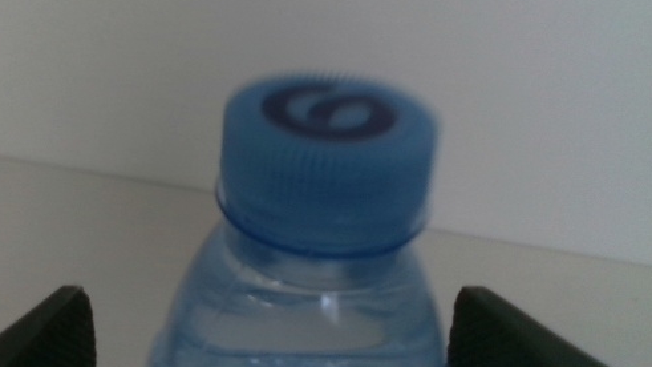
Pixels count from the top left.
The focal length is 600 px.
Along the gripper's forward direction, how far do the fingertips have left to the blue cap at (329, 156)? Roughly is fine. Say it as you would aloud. nineteen centimetres
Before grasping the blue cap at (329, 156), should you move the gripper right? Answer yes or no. yes
